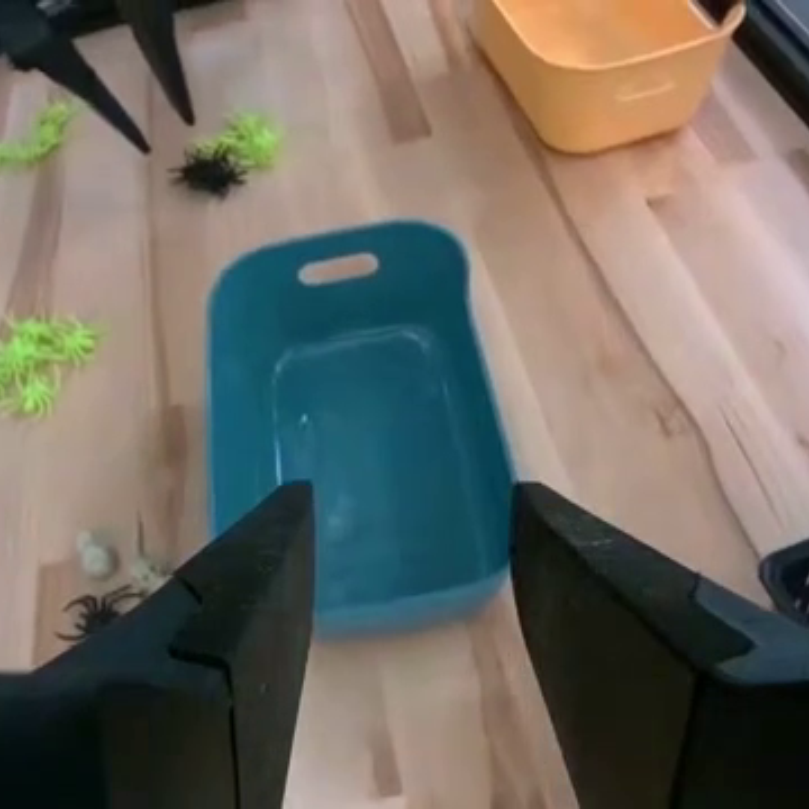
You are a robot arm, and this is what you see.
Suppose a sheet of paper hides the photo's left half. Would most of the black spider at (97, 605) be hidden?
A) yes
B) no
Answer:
A
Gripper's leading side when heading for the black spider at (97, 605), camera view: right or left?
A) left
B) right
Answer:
A
